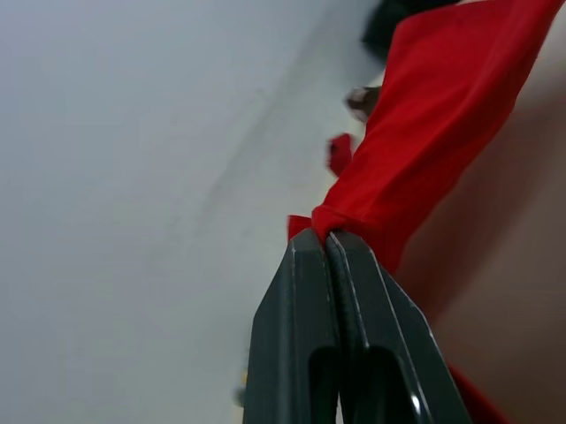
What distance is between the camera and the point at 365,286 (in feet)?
0.22

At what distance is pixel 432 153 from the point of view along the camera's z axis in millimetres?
147

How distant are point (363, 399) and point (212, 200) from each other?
506 mm

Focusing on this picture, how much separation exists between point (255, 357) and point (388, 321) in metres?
0.02

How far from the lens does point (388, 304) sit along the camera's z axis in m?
0.06

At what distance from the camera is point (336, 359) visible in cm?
5.8

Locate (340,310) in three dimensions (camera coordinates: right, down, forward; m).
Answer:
(0.011, 0.019, 0.065)

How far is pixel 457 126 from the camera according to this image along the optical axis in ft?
0.51

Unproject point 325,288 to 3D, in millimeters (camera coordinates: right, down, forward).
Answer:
(8, 15, 66)

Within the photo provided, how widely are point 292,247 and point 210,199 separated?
48.5 cm

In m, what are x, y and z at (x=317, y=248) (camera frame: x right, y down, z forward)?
(0.007, 0.008, 0.076)

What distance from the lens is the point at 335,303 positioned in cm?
6.6

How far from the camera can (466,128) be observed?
15.7cm

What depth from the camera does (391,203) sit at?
12.8 cm

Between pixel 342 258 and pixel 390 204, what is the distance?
2.42 inches

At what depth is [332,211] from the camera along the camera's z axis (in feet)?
0.32
